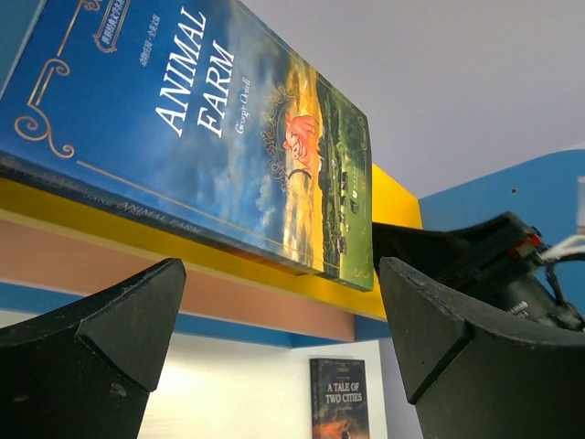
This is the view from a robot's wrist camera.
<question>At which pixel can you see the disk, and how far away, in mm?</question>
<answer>Not visible.</answer>
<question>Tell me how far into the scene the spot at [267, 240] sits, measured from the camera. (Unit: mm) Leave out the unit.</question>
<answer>192</answer>
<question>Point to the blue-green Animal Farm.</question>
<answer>[210, 137]</answer>
